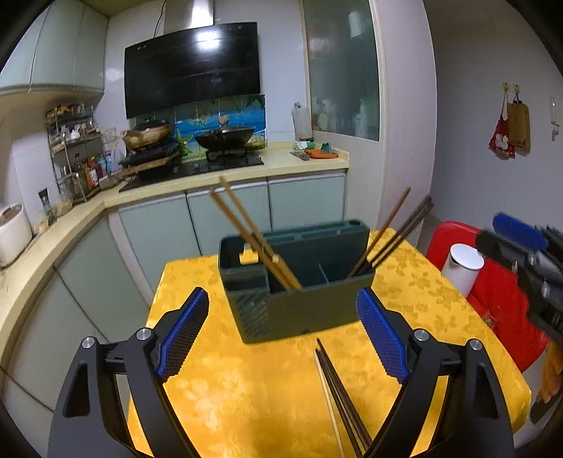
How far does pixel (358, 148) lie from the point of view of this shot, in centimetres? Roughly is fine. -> Its depth is about 85 centimetres.
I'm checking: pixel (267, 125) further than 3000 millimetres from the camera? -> No
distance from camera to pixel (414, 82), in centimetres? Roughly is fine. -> Roughly 56 centimetres.
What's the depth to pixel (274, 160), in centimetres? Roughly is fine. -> Maybe 103 centimetres.
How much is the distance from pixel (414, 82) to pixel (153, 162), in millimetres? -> Around 1169 millimetres, point to point.
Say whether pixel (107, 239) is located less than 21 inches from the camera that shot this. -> No
